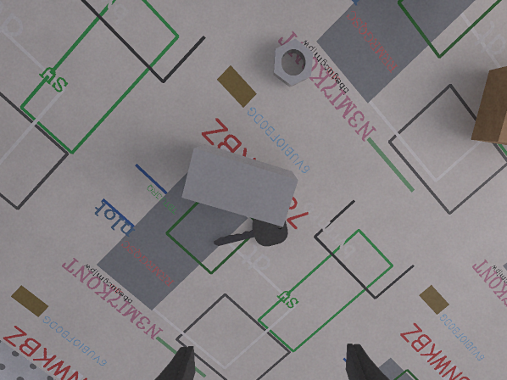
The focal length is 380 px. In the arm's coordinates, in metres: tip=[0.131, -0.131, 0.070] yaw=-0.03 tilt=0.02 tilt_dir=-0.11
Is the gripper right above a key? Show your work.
Key: at (260, 234)
Where the gripper would land: (266, 247)
Error right in the picture ≈ -0.004 m
Error up in the picture ≈ 0.012 m
Picture right, in the arm's axes = (cos(yaw), sin(yaw)) = (cos(-0.03), sin(-0.03)) = (1.000, -0.030)
Picture up, in the arm's axes = (-sin(yaw), cos(yaw)) = (0.030, 1.000)
Move = error right * picture right + error up * picture up = -0.004 * (1.000, -0.030) + 0.012 * (0.030, 1.000) = (-0.004, 0.012) m
Target = tip + move = (0.131, -0.131) + (-0.004, 0.012) = (0.127, -0.119) m
Length of the move = sqrt((-0.004)^2 + 0.012^2) = 0.013 m
Lined up (within 0.02 m)? 0.013 < 0.02, so yes
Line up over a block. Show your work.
Block: at (239, 184)
Where the gripper would land: (266, 247)
Error right in the picture ≈ -0.018 m
Error up in the picture ≈ 0.059 m
Picture right, in the arm's axes = (cos(yaw), sin(yaw)) = (cos(-0.03), sin(-0.03)) = (1.000, -0.030)
Picture up, in the arm's axes = (-sin(yaw), cos(yaw)) = (0.030, 1.000)
Move = error right * picture right + error up * picture up = -0.018 * (1.000, -0.030) + 0.059 * (0.030, 1.000) = (-0.016, 0.060) m
Target = tip + move = (0.131, -0.131) + (-0.016, 0.060) = (0.115, -0.071) m
Length of the move = sqrt((-0.016)^2 + 0.060^2) = 0.062 m
Already lined up (within 0.02 m)? 0.062 >= 0.02, so no
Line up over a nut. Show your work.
Nut: at (300, 52)
Where the gripper would land: (266, 247)
Error right in the picture ≈ 0.024 m
Error up in the picture ≈ 0.144 m
Picture right, in the arm's axes = (cos(yaw), sin(yaw)) = (cos(-0.03), sin(-0.03)) = (1.000, -0.030)
Picture up, in the arm's axes = (-sin(yaw), cos(yaw)) = (0.030, 1.000)
Move = error right * picture right + error up * picture up = 0.024 * (1.000, -0.030) + 0.144 * (0.030, 1.000) = (0.028, 0.143) m
Target = tip + move = (0.131, -0.131) + (0.028, 0.143) = (0.159, 0.012) m
Length of the move = sqrt(0.028^2 + 0.143^2) = 0.146 m
Already lined up (within 0.02 m)? 0.146 >= 0.02, so no
